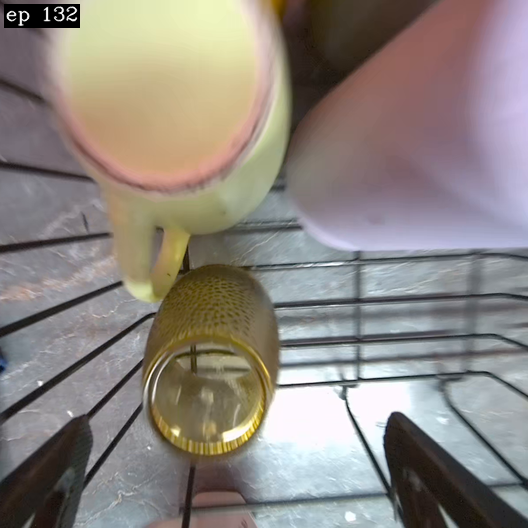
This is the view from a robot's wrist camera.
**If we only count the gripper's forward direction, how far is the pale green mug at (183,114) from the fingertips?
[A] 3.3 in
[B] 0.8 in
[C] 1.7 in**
B

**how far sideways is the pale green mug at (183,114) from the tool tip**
0.5 in left.

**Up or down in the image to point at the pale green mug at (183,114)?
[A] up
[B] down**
A

